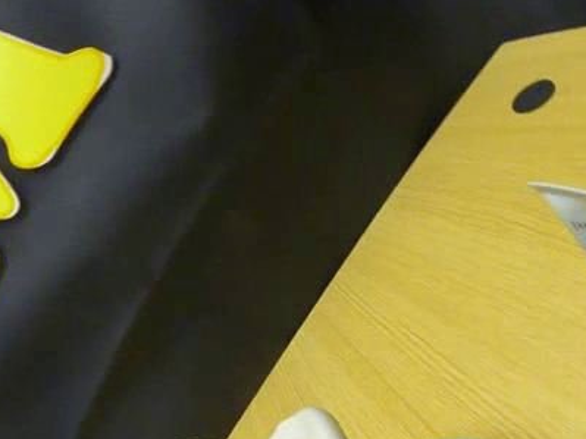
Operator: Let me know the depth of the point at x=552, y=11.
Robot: 49.6cm
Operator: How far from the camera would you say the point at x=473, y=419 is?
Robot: 24.9cm
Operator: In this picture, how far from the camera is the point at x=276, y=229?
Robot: 46.0cm
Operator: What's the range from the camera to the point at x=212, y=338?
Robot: 45.1cm
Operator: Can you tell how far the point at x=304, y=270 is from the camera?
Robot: 47.3cm
